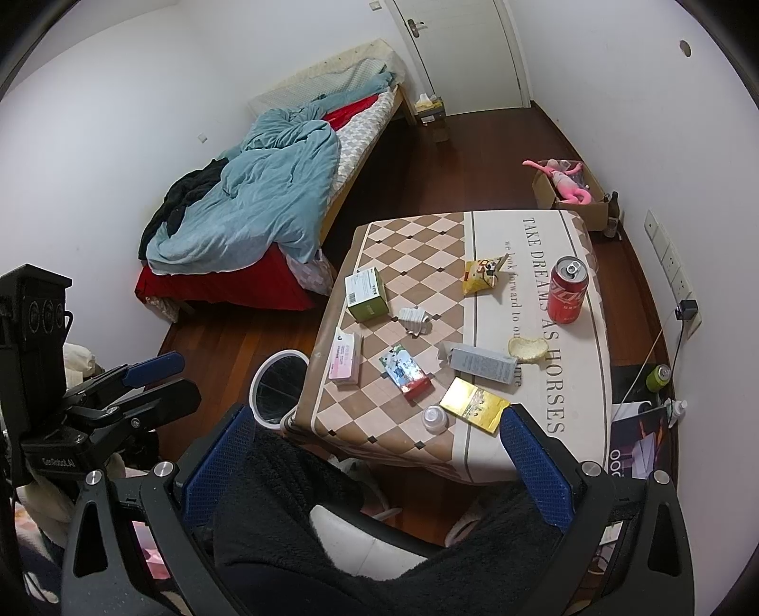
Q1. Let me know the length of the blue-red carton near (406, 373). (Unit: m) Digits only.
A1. 0.091

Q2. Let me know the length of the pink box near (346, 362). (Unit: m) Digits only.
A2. 0.101

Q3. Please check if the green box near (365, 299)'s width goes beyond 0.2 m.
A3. No

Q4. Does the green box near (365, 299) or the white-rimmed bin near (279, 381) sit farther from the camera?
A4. white-rimmed bin

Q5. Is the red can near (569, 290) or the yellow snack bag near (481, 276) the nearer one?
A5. red can

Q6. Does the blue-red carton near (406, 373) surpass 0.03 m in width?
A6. Yes

